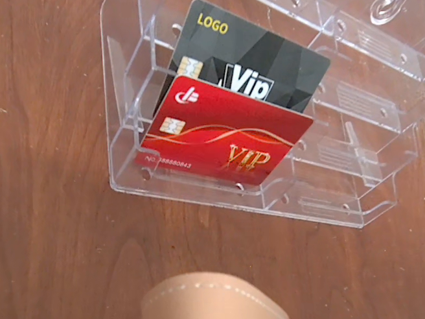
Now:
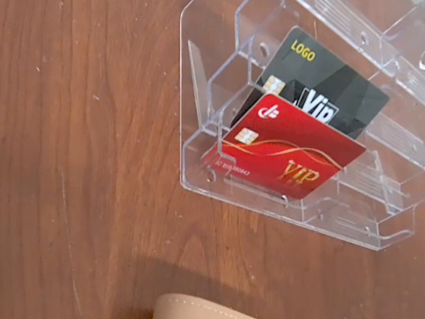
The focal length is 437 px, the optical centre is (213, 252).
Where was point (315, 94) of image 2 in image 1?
[241, 69]
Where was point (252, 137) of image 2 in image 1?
[179, 125]
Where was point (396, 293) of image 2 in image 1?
[388, 270]
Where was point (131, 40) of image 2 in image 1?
[41, 45]
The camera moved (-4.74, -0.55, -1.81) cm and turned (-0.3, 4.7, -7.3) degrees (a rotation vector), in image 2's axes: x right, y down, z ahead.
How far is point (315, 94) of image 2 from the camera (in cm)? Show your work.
Match in image 1: (241, 69)
Lens distortion: small, but non-square pixels can throw off triangulation
Depth: about 23.0 cm
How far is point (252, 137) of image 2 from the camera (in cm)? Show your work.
Match in image 1: (179, 125)
Lens distortion: small, but non-square pixels can throw off triangulation
Depth: about 23.0 cm
